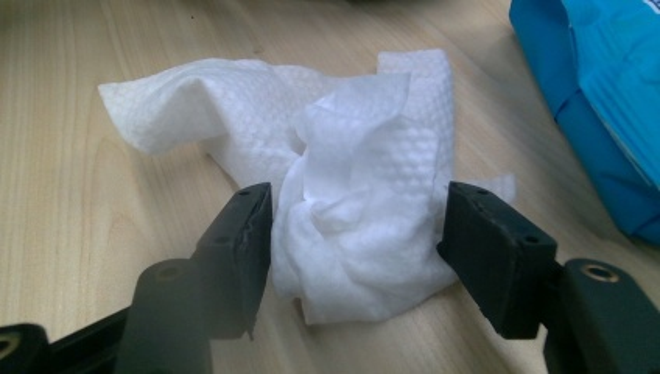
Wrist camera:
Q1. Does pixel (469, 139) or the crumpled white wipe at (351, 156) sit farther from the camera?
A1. pixel (469, 139)

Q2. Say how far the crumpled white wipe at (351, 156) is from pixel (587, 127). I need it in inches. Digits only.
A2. 2.9

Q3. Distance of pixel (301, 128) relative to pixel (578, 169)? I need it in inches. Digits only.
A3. 3.8

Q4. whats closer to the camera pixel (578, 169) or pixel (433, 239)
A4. pixel (433, 239)

